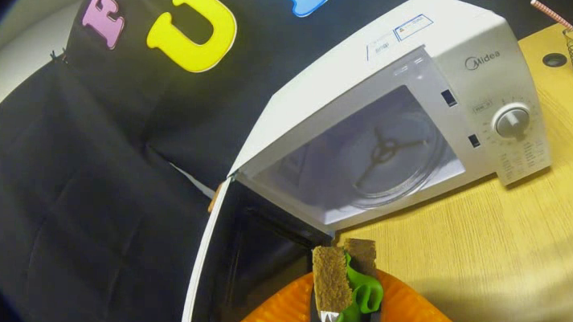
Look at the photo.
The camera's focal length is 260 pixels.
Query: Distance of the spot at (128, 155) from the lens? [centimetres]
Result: 95.2 cm
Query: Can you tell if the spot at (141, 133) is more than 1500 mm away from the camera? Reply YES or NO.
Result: NO
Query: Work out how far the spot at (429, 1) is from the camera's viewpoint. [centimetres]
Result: 27.5 cm
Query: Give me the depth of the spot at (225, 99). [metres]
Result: 0.821 m
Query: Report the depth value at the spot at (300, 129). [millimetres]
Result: 289 mm
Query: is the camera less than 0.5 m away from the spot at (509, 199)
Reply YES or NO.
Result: YES
